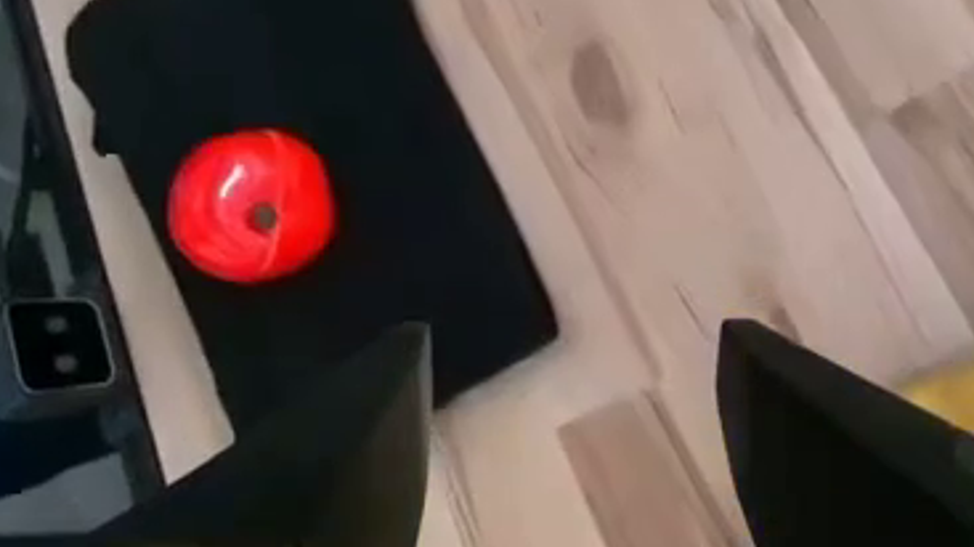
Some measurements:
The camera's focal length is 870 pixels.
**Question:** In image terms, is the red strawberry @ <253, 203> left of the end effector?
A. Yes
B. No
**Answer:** A

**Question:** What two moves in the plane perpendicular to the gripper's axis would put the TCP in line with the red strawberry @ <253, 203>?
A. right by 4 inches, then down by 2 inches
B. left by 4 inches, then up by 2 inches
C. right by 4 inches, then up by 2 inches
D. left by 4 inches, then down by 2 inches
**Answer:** D

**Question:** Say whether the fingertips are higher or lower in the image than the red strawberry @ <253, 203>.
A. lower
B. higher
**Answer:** A

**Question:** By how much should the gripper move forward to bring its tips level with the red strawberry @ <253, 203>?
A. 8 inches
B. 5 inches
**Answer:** A

